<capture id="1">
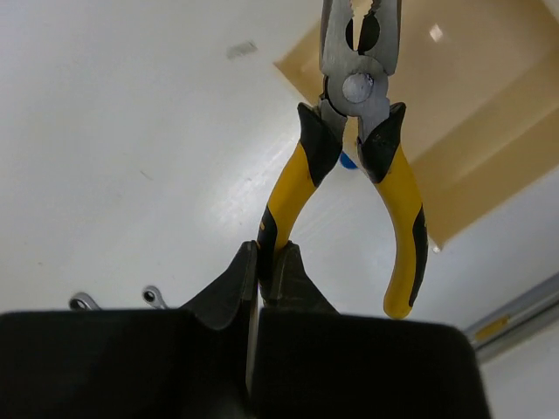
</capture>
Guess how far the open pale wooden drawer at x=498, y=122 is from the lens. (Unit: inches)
~10.6in
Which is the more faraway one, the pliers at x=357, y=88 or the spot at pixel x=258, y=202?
the spot at pixel x=258, y=202
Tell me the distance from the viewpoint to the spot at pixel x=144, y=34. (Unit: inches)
~13.5in
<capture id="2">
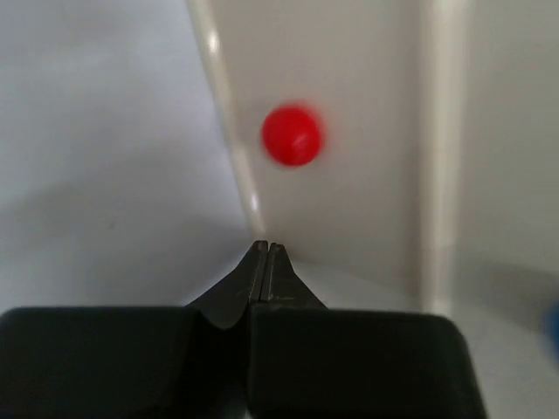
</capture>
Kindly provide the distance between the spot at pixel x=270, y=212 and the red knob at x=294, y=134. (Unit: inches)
~1.7in
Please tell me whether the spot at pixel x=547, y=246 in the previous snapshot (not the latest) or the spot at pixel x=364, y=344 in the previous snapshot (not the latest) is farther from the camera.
the spot at pixel x=547, y=246 in the previous snapshot (not the latest)
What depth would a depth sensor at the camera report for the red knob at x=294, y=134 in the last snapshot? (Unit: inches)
~3.9in
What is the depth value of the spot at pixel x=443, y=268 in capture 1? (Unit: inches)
~14.5in
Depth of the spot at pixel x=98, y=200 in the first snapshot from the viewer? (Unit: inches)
~16.3in
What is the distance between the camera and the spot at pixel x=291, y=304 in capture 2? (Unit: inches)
~3.2in
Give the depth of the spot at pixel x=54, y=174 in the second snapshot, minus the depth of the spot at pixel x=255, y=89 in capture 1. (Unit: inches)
-9.7in
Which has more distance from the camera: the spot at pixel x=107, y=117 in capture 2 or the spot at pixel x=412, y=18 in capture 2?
the spot at pixel x=107, y=117 in capture 2
